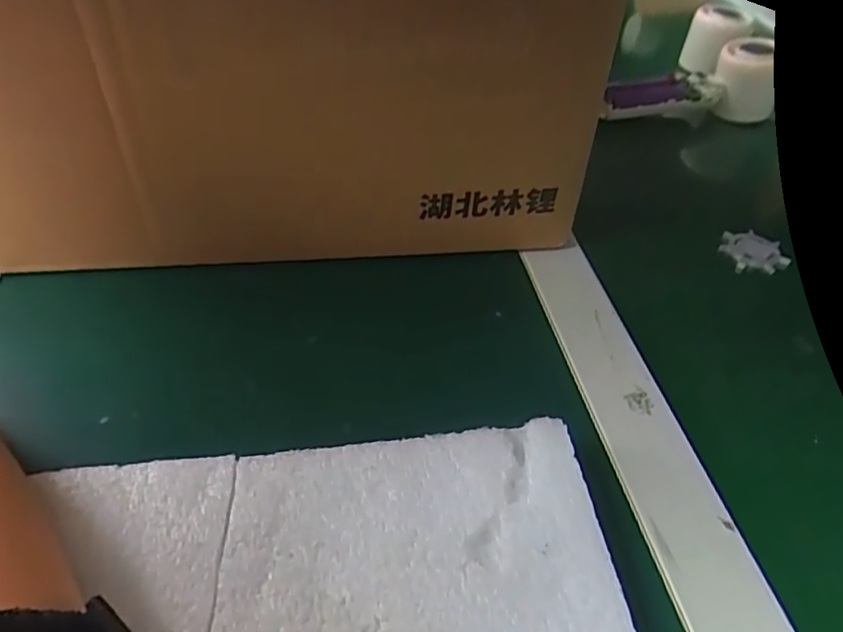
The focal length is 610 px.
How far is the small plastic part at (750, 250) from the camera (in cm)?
40.8
